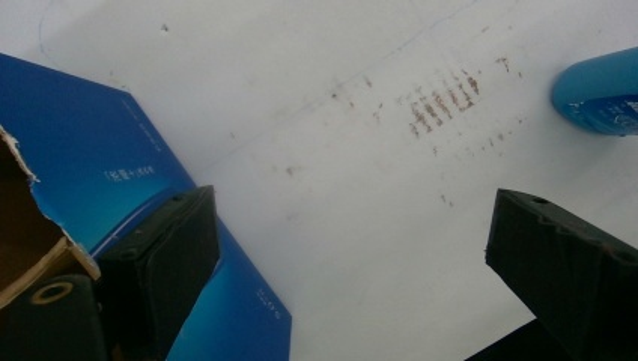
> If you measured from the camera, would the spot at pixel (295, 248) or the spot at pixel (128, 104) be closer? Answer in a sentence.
Measured from the camera, the closer of the spot at pixel (295, 248) and the spot at pixel (128, 104) is the spot at pixel (128, 104).
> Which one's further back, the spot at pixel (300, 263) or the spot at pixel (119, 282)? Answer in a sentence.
Of the two, the spot at pixel (300, 263) and the spot at pixel (119, 282), the farther is the spot at pixel (300, 263).
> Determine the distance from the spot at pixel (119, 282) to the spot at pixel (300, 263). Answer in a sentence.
Going straight from the spot at pixel (119, 282) to the spot at pixel (300, 263) covers 25.0 cm.
